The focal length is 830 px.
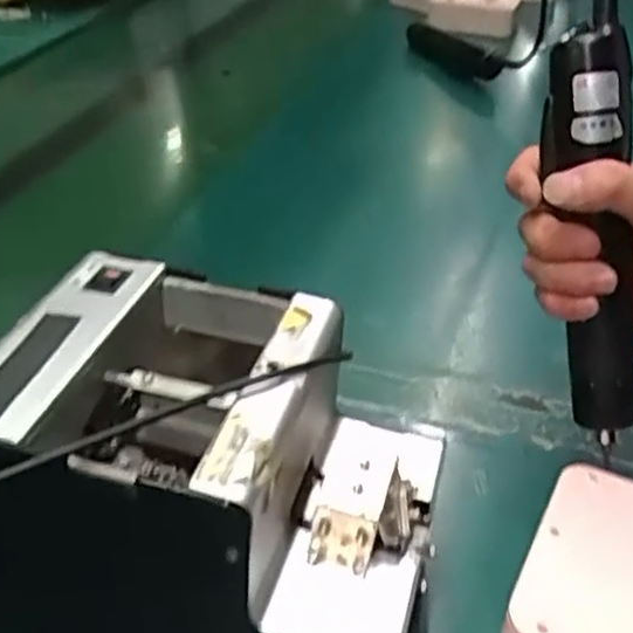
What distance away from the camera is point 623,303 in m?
0.41

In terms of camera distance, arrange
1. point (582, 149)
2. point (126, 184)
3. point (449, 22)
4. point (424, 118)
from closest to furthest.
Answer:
point (582, 149) → point (126, 184) → point (449, 22) → point (424, 118)

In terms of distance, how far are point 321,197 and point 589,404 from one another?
3.496 ft

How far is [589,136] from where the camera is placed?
392 mm

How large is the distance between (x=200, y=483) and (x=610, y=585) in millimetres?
196

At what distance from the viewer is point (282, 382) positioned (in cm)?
31.6

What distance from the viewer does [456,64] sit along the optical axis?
3.324 feet

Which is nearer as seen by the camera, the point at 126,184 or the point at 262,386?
the point at 262,386

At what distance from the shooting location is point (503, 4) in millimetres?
1231

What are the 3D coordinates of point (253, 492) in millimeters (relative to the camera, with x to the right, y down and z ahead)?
(-21, 58, 275)

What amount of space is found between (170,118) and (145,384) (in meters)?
0.86

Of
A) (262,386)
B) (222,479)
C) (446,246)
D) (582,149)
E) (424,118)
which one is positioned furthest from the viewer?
(446,246)

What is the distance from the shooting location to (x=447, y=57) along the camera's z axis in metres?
1.03

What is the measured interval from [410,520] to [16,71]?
2.879ft

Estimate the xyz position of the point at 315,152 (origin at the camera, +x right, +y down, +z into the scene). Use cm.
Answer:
(-0.2, -26.3, 133.7)

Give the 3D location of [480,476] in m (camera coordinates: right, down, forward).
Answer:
(0.098, 0.095, 0.493)

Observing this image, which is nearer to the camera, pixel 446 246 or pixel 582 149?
pixel 582 149

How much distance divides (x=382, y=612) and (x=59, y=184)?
0.73 metres

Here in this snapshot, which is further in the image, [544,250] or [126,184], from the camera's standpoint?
[126,184]

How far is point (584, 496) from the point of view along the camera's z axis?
413 millimetres

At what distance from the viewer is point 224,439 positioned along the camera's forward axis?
290 millimetres

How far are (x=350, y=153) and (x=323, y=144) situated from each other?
0.10 m

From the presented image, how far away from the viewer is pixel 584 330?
41.3cm
